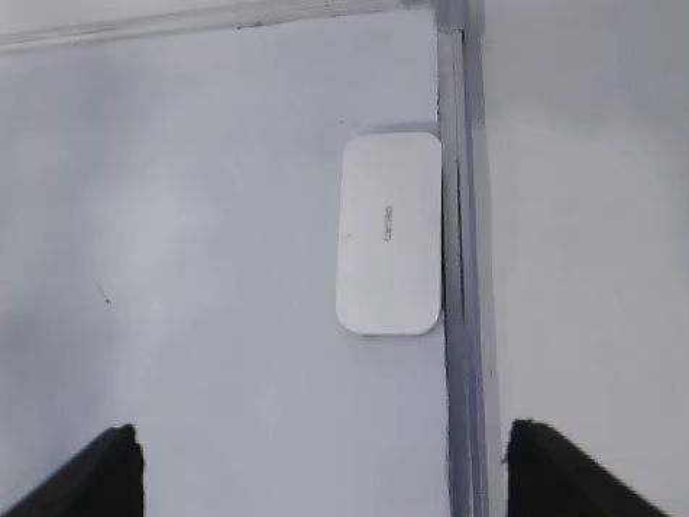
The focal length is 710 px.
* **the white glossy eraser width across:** 6 cm
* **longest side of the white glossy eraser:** 13 cm
